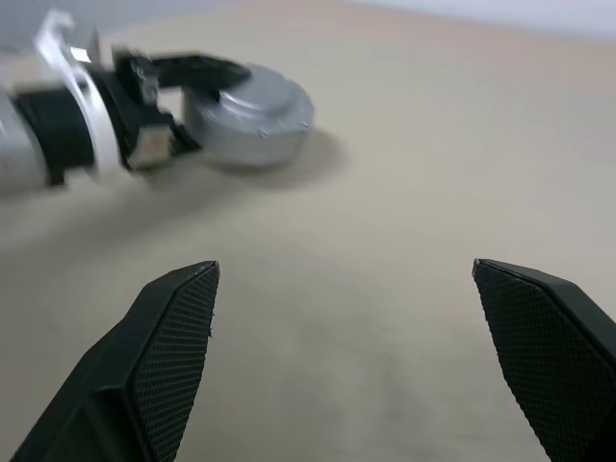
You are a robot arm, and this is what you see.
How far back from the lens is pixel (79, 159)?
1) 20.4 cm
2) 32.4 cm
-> 1) 20.4 cm
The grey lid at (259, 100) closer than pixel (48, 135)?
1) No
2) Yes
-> 1) No
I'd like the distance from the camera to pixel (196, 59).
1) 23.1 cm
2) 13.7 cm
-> 1) 23.1 cm
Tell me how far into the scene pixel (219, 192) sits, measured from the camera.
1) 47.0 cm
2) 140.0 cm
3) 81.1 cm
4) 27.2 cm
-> 4) 27.2 cm
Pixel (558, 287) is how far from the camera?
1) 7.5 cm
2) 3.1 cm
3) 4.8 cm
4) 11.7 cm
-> 1) 7.5 cm
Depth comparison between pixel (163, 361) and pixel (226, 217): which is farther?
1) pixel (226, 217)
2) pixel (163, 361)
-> 1) pixel (226, 217)
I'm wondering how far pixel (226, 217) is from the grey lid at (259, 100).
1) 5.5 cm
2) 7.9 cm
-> 2) 7.9 cm
